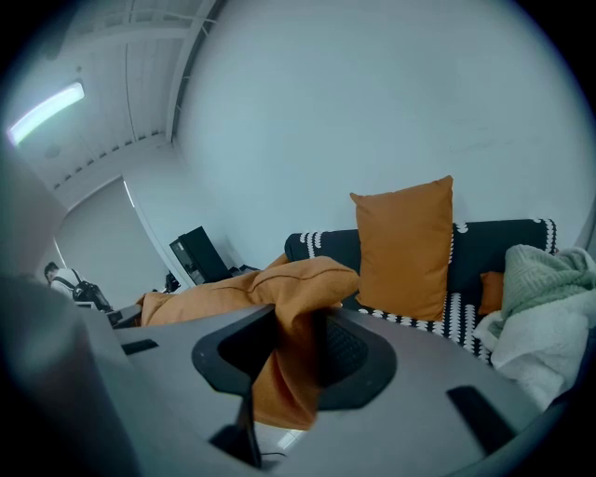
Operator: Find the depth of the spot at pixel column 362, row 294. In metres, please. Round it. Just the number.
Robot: 0.60
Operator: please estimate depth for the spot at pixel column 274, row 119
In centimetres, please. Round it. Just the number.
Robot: 69
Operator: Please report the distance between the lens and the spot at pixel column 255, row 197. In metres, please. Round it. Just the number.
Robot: 1.18
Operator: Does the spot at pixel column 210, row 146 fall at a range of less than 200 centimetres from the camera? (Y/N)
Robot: Y
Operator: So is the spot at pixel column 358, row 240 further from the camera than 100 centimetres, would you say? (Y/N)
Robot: N
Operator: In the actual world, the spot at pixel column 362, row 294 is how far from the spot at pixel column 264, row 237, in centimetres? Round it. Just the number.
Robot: 108
